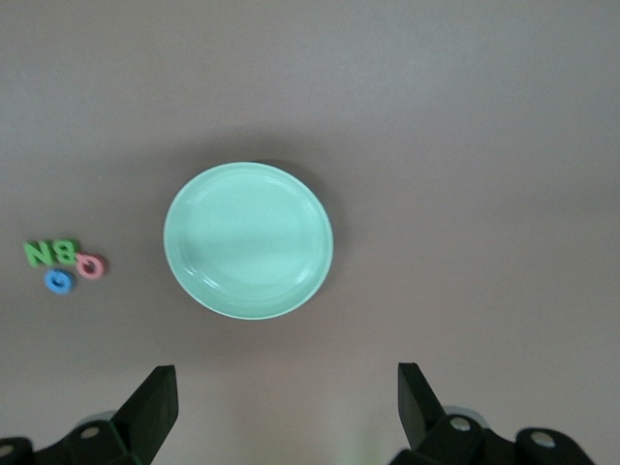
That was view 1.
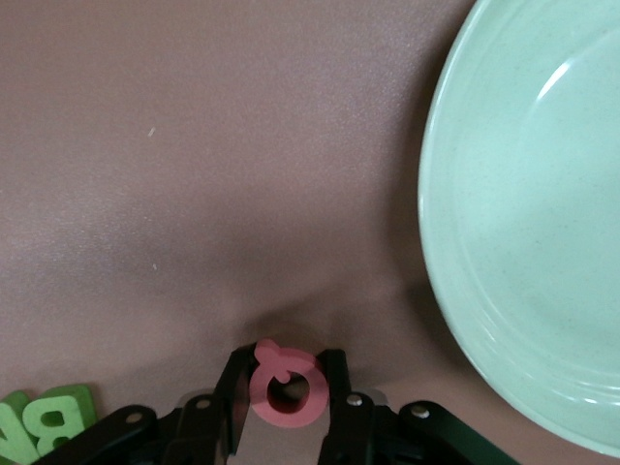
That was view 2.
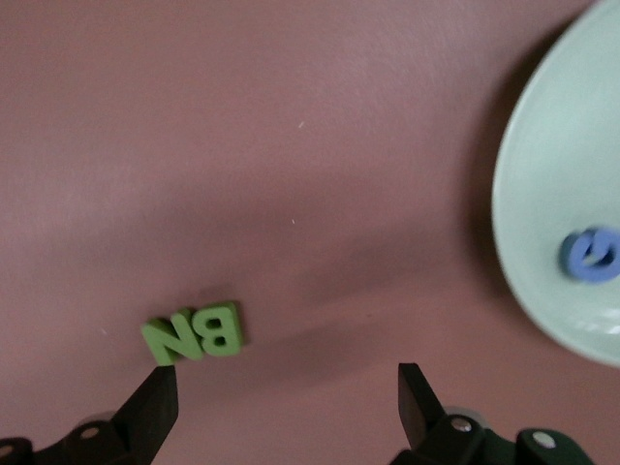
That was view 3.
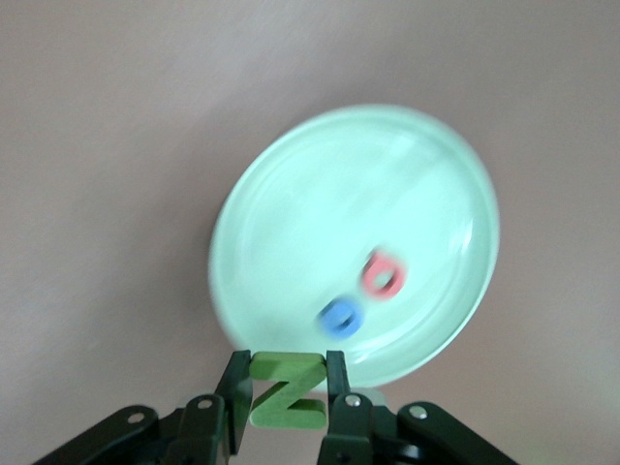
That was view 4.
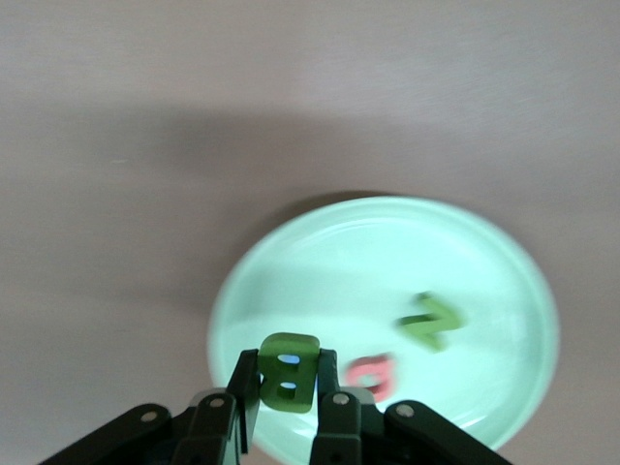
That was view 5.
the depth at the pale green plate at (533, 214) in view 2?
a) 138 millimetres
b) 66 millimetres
a

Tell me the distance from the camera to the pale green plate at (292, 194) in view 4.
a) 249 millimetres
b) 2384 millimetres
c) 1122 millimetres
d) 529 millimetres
a

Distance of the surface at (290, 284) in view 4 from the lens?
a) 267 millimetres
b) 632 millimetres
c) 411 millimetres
a

